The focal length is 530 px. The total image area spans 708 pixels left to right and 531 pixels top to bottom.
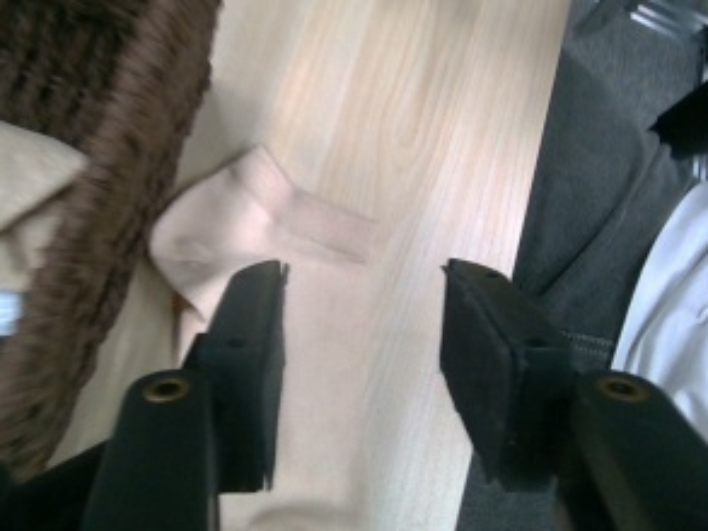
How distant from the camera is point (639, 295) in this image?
0.357 metres

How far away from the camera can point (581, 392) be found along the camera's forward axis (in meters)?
0.071

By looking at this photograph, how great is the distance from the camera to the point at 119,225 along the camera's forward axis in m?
0.129

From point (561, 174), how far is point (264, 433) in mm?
341

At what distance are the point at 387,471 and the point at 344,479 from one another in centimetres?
2.0

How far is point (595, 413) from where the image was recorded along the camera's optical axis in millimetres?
66

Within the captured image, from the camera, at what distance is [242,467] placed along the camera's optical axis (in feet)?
0.249

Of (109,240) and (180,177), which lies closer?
(109,240)

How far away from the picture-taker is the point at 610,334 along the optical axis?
358 millimetres

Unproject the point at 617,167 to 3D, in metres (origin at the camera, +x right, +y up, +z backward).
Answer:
(0.181, 0.067, -0.376)

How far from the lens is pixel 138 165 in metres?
0.124

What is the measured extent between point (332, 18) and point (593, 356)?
0.865 ft

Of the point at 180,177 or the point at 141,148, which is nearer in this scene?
the point at 141,148

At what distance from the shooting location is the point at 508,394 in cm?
7.5

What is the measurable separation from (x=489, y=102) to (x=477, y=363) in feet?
0.735

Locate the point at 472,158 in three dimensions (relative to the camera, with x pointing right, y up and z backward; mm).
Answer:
(59, 55, -272)

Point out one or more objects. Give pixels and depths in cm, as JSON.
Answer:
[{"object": "sock", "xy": [286, 235], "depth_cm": 23.3}]

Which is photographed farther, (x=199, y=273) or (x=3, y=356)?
(x=199, y=273)
